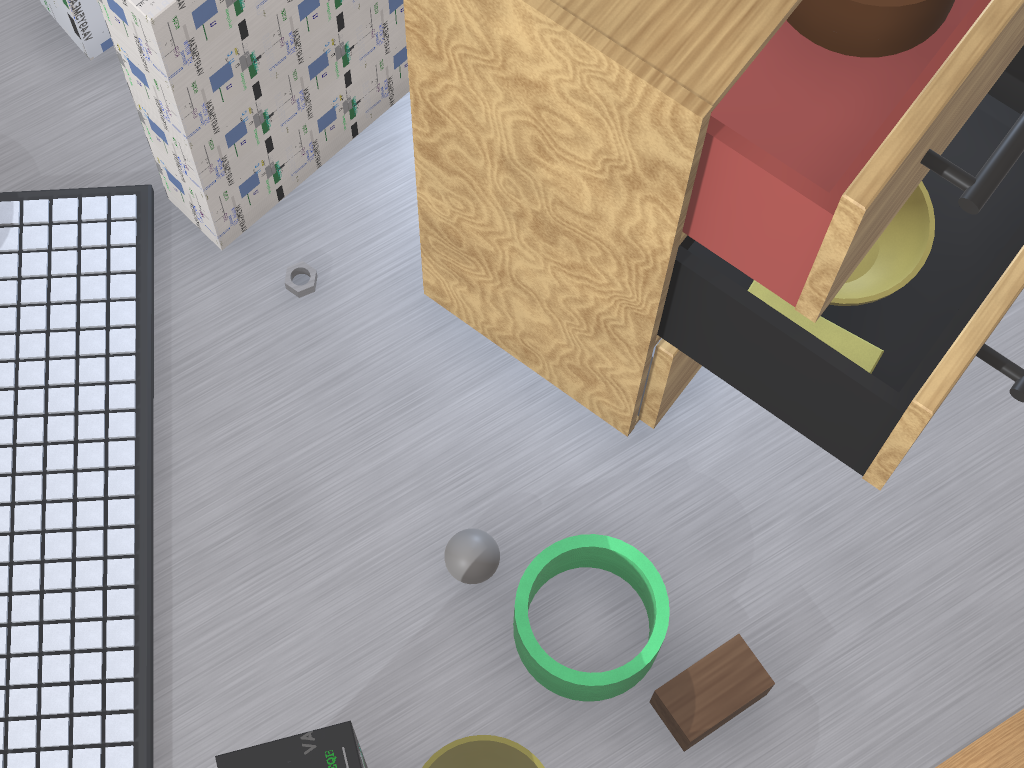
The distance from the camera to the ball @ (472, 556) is 109.6 centimetres.
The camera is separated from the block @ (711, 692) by 106.8 centimetres.
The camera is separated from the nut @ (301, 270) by 119.2 centimetres.
